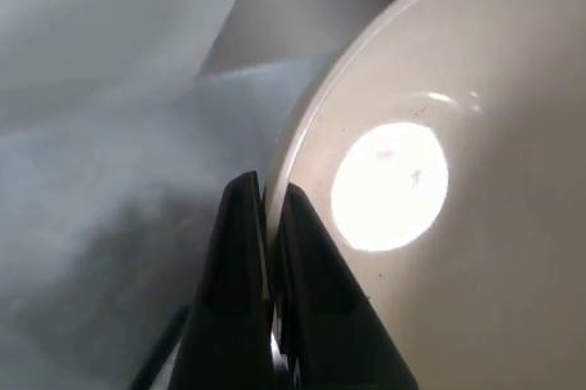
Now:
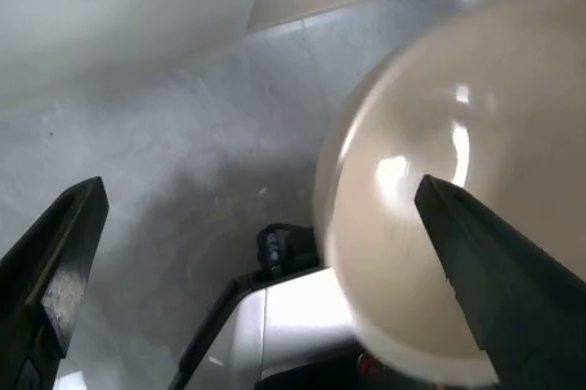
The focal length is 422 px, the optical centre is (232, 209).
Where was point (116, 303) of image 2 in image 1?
[53, 337]
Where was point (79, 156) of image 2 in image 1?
[20, 186]
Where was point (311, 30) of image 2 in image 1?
[251, 76]
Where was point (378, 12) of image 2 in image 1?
[310, 64]
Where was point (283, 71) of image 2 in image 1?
[226, 112]
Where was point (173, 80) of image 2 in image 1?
[120, 116]
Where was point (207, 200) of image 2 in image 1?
[151, 232]
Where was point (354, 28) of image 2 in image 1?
[290, 78]
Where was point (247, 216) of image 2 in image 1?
[190, 249]
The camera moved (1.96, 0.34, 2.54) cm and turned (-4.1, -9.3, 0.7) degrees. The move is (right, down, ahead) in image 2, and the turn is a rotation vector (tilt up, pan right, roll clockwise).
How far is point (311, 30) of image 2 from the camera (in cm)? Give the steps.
Match in image 1: (251, 76)
Lens distortion: small
With the camera's turn undone = (251, 76) rotated by (4.1, 9.3, -0.7) degrees = (320, 38)
Disparity in x = 320 − 311 = 9 px, too small to triangulate
Depth by eye ≈ 62.2 cm
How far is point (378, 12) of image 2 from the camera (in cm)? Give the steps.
Match in image 1: (310, 64)
Lens distortion: small
With the camera's turn undone = (310, 64) rotated by (4.1, 9.3, -0.7) degrees = (385, 20)
Disparity in y = 20 − 12 = 8 px, too small to triangulate
Depth by eye ≈ 63.1 cm
